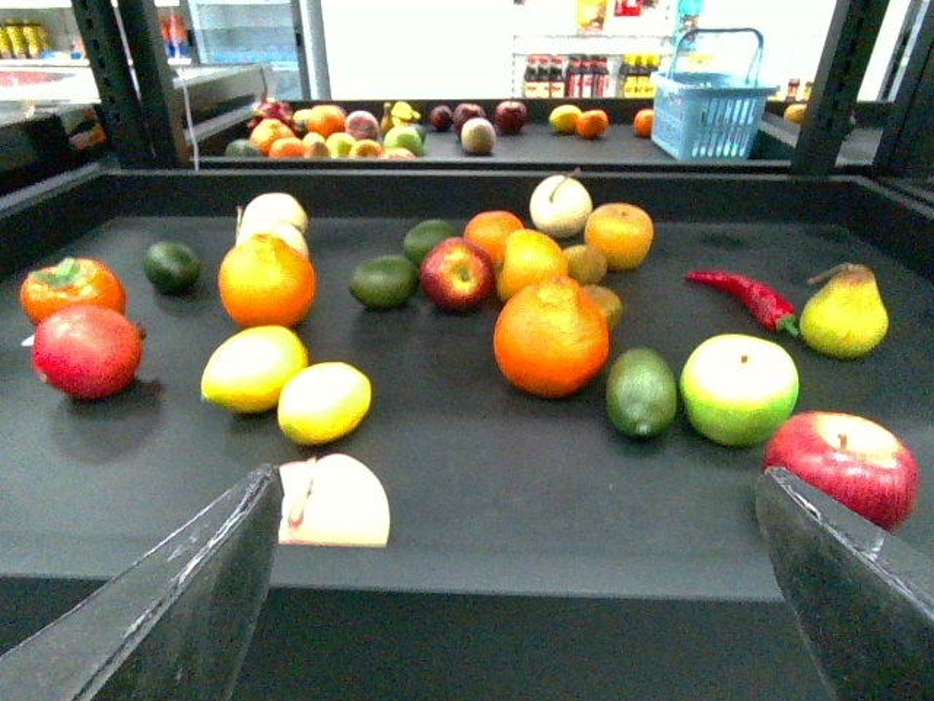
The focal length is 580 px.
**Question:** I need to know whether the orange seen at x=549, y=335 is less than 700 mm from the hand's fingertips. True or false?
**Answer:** true

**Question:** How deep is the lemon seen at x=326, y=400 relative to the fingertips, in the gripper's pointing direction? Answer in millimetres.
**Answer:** 301 mm

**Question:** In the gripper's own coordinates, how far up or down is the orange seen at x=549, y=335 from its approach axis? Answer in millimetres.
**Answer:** 163 mm down

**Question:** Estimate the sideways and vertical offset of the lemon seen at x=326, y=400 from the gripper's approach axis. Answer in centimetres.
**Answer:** 11.9 cm to the left and 18.8 cm down

